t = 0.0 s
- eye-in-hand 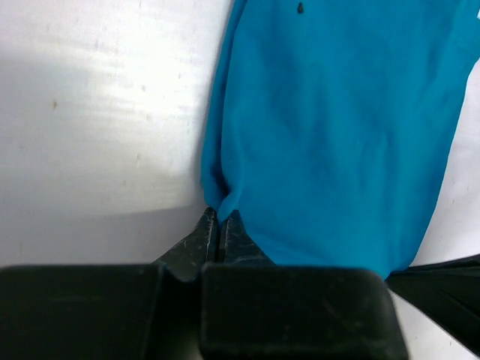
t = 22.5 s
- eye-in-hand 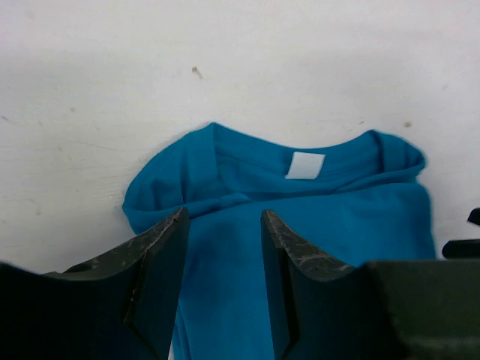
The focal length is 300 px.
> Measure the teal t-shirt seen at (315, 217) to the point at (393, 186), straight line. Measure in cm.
7.5
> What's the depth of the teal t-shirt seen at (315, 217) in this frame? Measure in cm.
20.3
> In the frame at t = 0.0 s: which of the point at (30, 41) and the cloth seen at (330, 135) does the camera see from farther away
cloth seen at (330, 135)
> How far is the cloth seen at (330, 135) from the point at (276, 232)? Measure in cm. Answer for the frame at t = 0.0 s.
6.5
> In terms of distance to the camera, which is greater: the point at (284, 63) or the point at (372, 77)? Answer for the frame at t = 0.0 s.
point at (372, 77)
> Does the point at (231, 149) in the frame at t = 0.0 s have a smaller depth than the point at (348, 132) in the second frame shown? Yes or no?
yes
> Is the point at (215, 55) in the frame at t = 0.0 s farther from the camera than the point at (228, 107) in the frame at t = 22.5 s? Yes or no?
no
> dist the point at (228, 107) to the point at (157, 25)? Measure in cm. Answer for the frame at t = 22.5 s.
7.7
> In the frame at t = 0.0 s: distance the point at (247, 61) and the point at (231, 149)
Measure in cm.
4.2
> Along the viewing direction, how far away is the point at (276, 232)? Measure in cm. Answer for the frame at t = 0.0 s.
16.8
